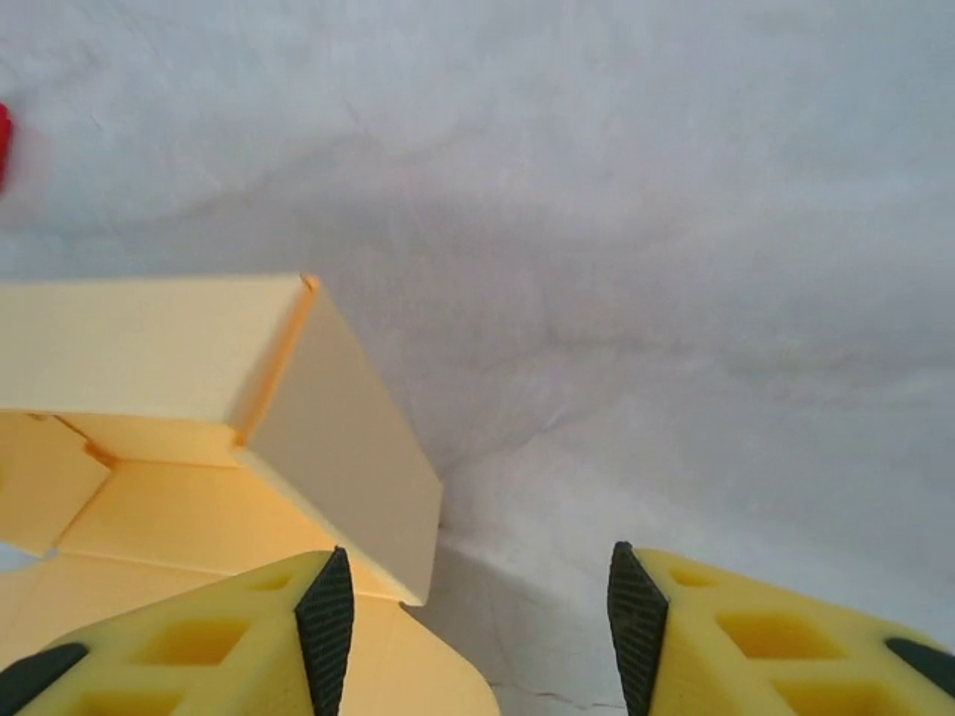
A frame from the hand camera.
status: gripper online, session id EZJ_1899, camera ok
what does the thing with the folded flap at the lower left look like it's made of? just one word cardboard
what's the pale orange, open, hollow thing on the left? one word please box
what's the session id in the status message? the session id is EZJ_1899.
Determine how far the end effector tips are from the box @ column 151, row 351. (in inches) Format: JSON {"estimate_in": 3.1}
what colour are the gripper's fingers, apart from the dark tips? they're yellow.
